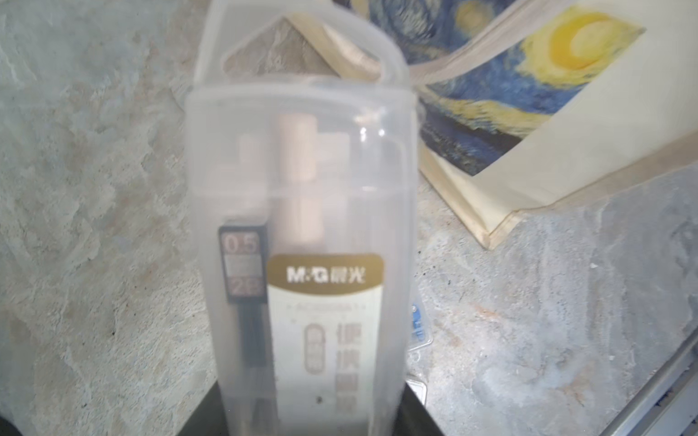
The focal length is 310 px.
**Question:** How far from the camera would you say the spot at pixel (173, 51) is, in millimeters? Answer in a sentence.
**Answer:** The distance from the camera to the spot at pixel (173, 51) is 317 mm.

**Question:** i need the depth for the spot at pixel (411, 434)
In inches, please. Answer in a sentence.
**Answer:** The spot at pixel (411, 434) lies at roughly 2.8 in from the camera.

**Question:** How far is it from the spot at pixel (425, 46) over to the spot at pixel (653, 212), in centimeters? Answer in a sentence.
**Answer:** The segment joining the spot at pixel (425, 46) and the spot at pixel (653, 212) has a length of 35.0 cm.

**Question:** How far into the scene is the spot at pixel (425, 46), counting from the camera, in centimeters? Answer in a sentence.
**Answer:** The spot at pixel (425, 46) is at a depth of 19.2 cm.

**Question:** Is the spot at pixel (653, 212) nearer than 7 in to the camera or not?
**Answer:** No.

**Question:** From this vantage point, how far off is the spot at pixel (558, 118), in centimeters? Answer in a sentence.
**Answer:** The spot at pixel (558, 118) has a depth from the camera of 18.9 cm.

